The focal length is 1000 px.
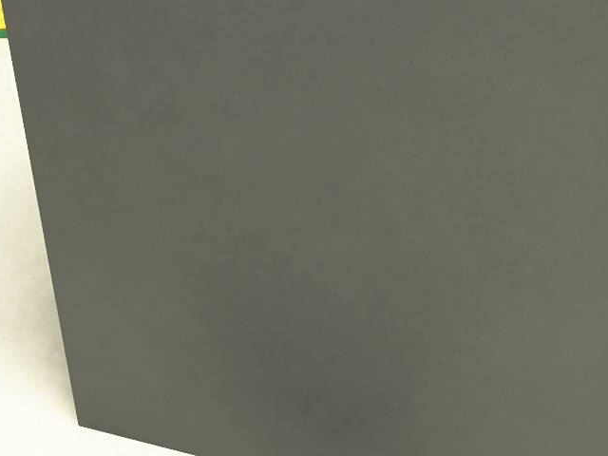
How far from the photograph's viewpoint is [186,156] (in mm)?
320

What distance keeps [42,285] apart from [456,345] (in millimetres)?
242

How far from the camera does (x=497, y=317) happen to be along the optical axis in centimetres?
31.6

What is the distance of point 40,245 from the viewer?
0.519 metres

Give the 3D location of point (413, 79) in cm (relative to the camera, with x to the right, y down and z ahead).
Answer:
(3.1, -4.1, 27.9)

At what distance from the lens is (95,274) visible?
0.363 metres

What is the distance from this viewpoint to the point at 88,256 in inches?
14.15

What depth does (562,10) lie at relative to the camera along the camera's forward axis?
0.255 meters

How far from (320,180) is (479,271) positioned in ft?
0.185

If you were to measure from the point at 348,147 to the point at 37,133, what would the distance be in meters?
0.108

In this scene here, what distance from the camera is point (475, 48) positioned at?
0.268 m

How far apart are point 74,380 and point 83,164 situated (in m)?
0.106

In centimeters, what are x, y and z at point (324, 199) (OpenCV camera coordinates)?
(0.6, -0.9, 31.2)

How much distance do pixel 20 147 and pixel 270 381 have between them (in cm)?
29.9

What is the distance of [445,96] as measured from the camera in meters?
0.279

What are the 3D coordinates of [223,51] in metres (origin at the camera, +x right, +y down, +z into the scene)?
(-0.023, -0.051, 0.294)

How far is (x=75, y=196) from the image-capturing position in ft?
1.133
